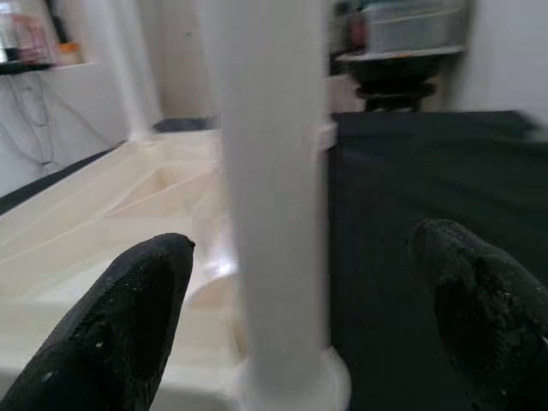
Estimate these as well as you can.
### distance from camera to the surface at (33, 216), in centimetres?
approximately 35.2 cm

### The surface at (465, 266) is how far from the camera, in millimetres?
approximately 73 mm

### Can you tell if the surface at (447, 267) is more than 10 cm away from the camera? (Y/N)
N

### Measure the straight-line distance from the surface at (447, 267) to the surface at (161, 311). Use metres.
approximately 0.066 m

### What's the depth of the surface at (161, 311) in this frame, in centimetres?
approximately 7.7 cm

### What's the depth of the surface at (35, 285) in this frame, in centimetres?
approximately 28.8 cm

